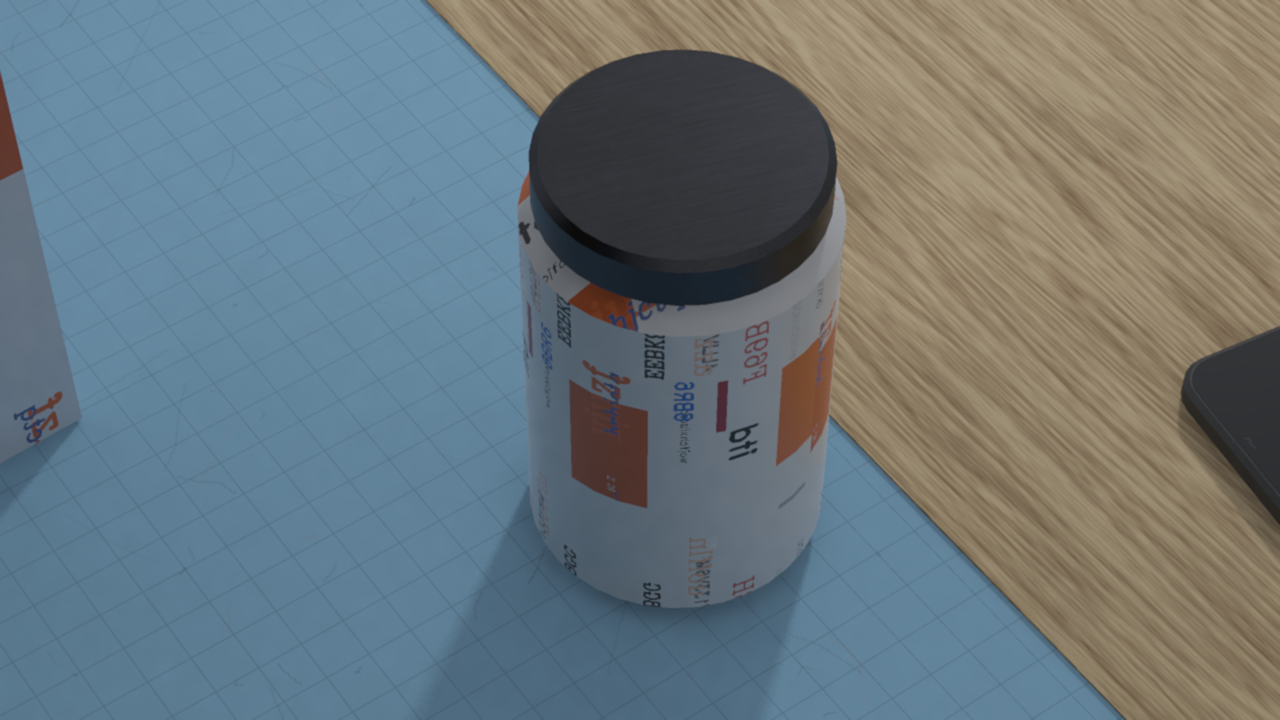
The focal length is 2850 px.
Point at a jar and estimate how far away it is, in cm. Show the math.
Position in the image: (679, 324)
Edges: (523, 333), (836, 323)
Span in the image = sqrt((836 - 523)**2 + (333 - 323)**2) = 313 px
Real span ~ 7.4 cm
Distance from the camera = focal length * real span / span in the image = 2850 * 7.4 / 313 = 67.4 cm
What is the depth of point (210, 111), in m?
0.84
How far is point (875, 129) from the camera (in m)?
0.83
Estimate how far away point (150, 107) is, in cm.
83.7
